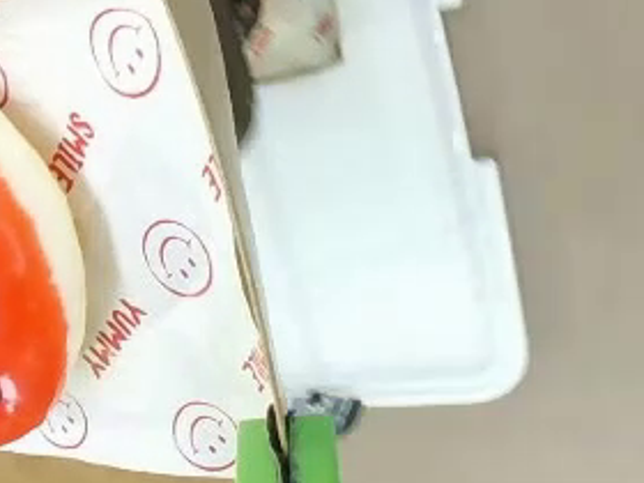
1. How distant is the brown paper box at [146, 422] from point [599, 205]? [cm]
41.1 cm.
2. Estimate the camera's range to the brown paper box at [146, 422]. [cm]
19.8 cm.
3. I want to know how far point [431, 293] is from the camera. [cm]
58.6 cm.
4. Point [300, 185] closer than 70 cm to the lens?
Yes.
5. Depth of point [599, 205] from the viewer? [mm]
534 mm.
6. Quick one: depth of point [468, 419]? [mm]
636 mm.
